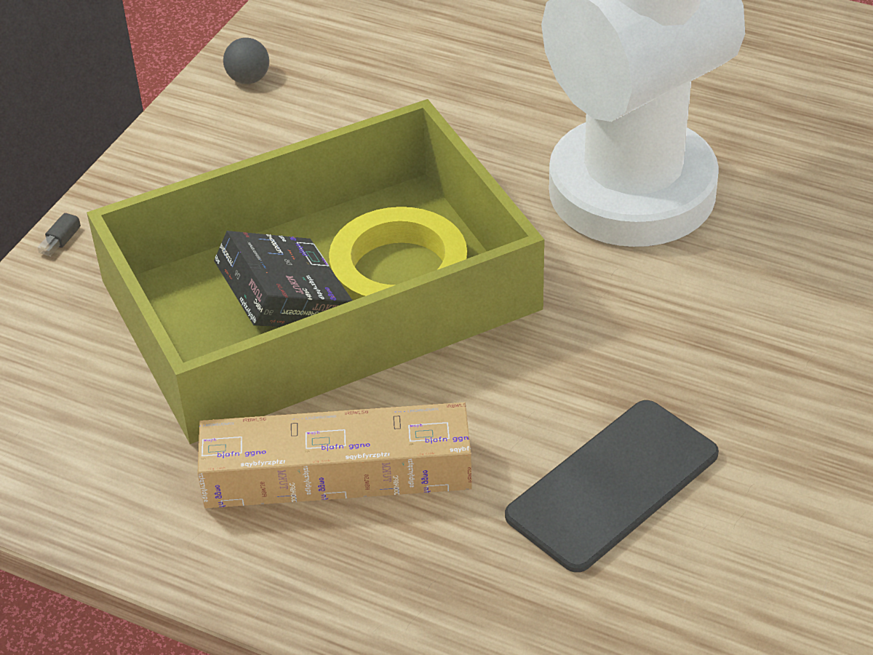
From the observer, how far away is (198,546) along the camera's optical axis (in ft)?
3.963

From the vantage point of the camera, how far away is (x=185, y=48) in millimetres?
2866

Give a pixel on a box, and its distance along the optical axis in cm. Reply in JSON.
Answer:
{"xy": [334, 455], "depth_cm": 121.0}

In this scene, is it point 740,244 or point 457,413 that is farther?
point 740,244

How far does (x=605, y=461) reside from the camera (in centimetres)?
124.1

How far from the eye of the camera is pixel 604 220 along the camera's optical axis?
1.395 meters

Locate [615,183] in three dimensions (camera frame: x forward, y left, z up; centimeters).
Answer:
(140.5, -14.6, 11.8)

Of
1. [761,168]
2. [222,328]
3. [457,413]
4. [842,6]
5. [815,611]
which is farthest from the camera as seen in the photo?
[842,6]

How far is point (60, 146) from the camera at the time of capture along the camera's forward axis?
2.088m

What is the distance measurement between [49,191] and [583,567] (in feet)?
3.706

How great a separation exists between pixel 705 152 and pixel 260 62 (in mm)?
414

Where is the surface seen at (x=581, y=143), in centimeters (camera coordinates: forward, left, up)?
(145.5, -12.3, 15.6)

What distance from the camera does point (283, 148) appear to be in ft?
4.592

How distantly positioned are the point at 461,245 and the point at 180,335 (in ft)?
0.772

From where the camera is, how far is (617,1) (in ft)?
4.197

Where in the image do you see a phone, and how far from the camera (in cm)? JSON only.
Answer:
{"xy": [610, 485], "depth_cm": 122.4}

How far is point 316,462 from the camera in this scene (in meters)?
1.206

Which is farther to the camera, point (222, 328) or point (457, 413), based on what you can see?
point (222, 328)

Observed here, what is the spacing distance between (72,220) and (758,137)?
59.7 cm
